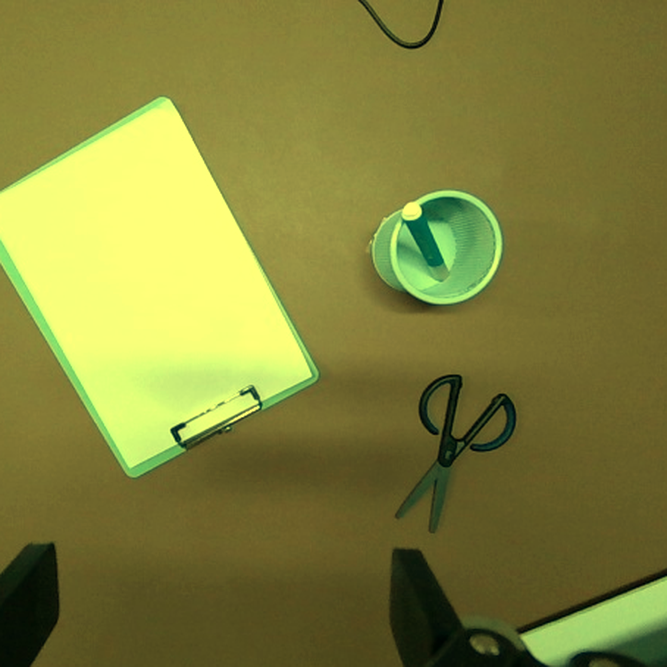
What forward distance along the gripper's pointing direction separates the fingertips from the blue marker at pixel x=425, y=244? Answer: ~329 millimetres.
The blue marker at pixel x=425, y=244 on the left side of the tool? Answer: No.
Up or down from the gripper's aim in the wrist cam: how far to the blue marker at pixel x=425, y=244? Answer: 116 millimetres up.
